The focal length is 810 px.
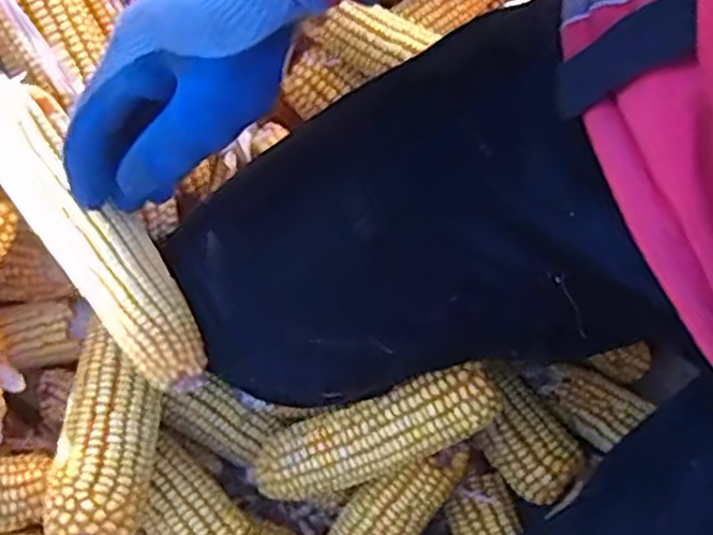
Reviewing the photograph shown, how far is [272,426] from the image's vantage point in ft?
1.814

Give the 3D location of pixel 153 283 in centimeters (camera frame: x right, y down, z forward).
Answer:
(-11.6, 0.9, 44.9)

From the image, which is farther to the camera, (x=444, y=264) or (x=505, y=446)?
(x=505, y=446)

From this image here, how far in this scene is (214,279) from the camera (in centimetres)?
47.6

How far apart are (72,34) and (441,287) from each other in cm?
25.9

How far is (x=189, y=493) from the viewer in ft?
1.636

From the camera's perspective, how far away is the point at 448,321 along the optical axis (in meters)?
0.440

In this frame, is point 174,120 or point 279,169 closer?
point 174,120

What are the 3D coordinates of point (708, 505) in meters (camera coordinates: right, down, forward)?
(0.164, 0.112, 0.400)

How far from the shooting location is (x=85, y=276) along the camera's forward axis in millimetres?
436

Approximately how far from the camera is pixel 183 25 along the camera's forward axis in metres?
0.375

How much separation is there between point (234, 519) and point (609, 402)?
0.286 metres

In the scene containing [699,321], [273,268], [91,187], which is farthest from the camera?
[273,268]

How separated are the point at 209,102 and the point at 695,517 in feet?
0.991

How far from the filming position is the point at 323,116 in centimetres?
49.7

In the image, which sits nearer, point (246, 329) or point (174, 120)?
point (174, 120)

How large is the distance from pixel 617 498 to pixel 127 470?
264mm

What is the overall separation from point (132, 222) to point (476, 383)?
22.6 centimetres

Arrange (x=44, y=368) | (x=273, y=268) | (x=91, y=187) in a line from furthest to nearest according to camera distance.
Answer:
(x=44, y=368), (x=273, y=268), (x=91, y=187)

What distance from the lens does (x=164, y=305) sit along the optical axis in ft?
1.476

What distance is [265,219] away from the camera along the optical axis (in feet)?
1.558

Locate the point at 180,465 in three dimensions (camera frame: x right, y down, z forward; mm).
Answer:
(-114, 127, 509)

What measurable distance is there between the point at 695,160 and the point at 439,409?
0.209m
